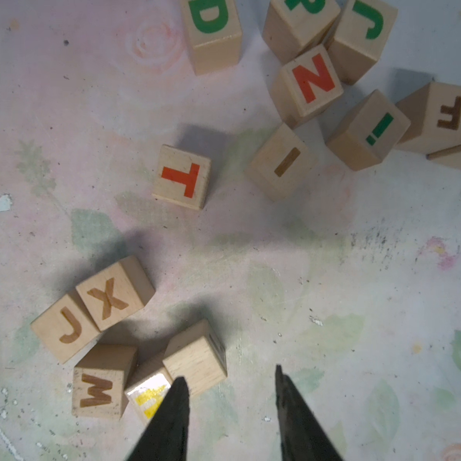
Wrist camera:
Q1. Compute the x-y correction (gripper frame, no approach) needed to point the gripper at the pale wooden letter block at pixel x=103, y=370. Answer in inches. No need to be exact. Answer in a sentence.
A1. It's 3 inches to the left and 2 inches down.

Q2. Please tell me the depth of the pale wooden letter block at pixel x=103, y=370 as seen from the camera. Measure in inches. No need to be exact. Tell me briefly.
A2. Roughly 6 inches.

